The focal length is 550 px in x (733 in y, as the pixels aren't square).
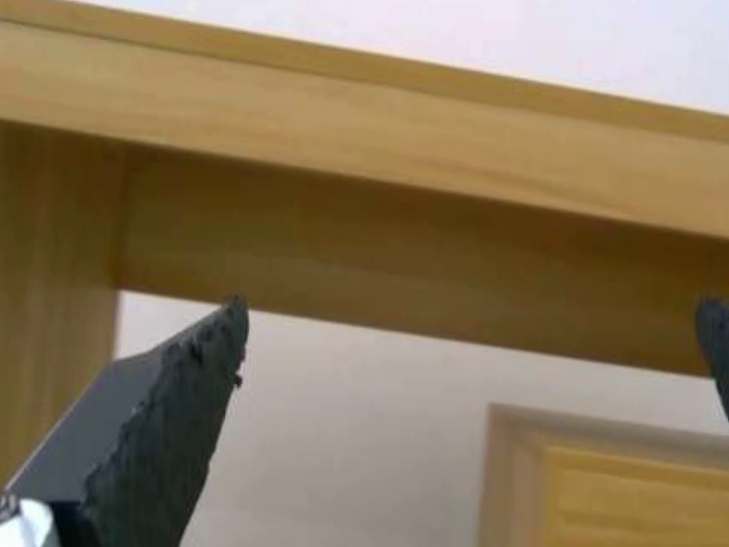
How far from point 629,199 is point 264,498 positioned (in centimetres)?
88.8

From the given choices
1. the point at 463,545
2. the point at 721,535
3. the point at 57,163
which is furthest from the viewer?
the point at 463,545

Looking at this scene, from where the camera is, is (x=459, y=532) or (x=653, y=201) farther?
(x=459, y=532)

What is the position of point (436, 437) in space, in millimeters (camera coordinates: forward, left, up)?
(1131, -151, -256)

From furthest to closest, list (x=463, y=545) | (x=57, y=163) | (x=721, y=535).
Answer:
(x=463, y=545) → (x=57, y=163) → (x=721, y=535)

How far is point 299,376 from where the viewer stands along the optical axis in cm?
115.7

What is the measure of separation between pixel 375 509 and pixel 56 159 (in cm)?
72.8

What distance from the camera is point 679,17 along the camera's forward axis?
46.17 inches

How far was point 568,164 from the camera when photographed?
503mm

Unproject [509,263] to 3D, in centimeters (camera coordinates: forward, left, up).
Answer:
(86.4, -23.3, 1.3)

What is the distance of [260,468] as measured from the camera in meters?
1.152

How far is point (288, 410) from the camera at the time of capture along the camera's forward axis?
1155 millimetres

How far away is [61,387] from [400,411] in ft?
1.953

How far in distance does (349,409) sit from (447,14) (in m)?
0.675

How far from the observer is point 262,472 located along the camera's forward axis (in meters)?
1.152

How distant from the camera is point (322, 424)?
1.149m

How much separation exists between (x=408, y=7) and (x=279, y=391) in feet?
2.223

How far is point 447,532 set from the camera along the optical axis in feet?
3.669

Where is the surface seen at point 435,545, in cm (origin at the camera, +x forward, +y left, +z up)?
(111.9, -14.7, -42.4)

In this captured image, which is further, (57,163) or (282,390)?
(282,390)

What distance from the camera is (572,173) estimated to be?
504 millimetres

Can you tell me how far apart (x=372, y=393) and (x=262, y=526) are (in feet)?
1.002

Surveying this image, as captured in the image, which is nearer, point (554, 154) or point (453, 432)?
point (554, 154)
